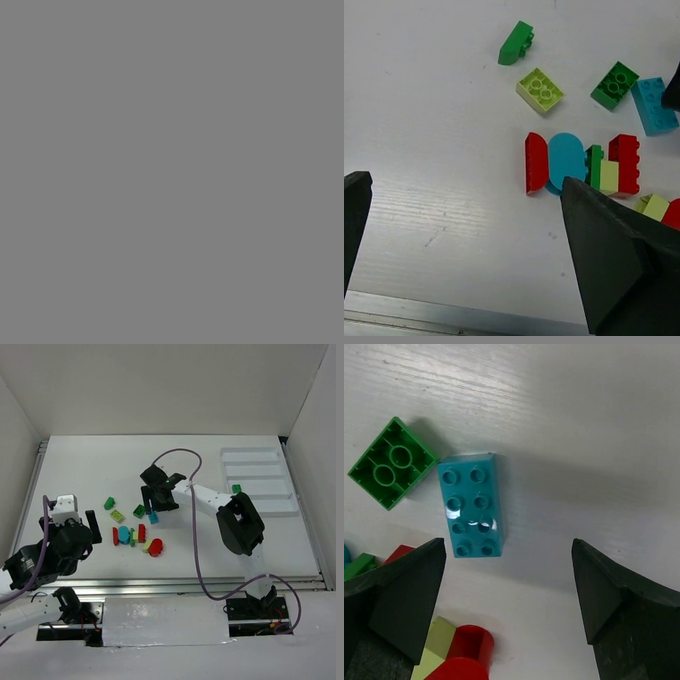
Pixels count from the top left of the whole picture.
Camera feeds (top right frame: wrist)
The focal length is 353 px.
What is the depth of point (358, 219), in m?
0.138
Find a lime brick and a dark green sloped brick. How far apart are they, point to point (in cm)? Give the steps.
Lime brick: at (540, 90), depth: about 40.0 cm
Dark green sloped brick: at (515, 43), depth: about 40.4 cm
Difference in the image plane: about 6.2 cm
Depth difference = 40.4 - 40.0 = 0.4 cm
Straight-line distance = sqrt(difference in the image plane^2 + depth difference^2) = sqrt(6.2^2 + 0.4^2) = 6.2 cm
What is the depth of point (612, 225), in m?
0.093
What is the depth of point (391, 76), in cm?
42.4
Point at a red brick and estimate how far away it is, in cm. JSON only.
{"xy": [625, 163], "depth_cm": 36.7}
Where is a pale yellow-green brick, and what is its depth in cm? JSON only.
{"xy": [608, 178], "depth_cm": 36.1}
